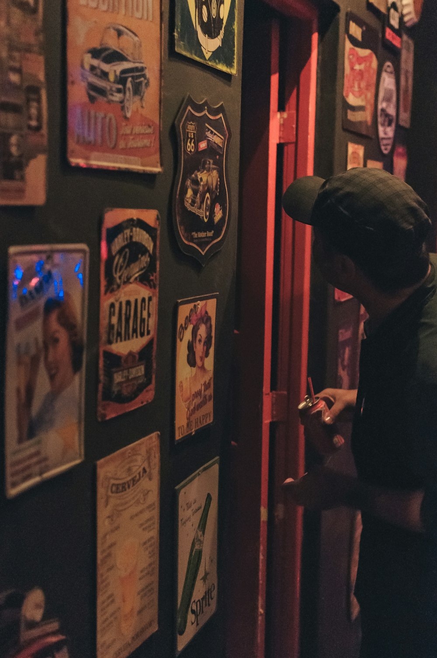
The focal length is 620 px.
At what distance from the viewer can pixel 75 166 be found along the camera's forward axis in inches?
43.1

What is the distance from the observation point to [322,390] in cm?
236

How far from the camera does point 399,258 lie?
57.8 inches

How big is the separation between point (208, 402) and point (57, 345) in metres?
0.68

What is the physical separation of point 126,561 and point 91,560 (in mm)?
133

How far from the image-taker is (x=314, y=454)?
237cm

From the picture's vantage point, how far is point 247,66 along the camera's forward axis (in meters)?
2.16

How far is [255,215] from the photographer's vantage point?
85.7 inches

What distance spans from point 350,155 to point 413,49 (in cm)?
122

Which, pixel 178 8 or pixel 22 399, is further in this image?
pixel 178 8

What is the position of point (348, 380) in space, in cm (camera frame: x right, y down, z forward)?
(58, 23, 276)

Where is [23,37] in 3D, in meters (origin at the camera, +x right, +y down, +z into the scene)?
(-0.30, -0.45, 0.95)

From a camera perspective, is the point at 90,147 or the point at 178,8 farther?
the point at 178,8

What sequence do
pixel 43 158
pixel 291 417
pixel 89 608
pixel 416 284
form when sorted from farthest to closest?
pixel 291 417
pixel 416 284
pixel 89 608
pixel 43 158

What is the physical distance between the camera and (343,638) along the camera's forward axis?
2.74 meters

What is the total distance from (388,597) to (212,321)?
2.81ft

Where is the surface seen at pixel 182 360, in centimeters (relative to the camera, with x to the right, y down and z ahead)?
(-9, 8, 154)

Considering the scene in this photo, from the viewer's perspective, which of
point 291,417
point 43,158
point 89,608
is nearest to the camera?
point 43,158

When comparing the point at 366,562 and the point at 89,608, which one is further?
the point at 366,562

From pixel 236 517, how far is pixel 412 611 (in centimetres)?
81

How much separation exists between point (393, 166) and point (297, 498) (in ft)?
6.78

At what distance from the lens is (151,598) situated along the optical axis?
1490 mm

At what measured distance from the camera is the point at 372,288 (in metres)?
1.55
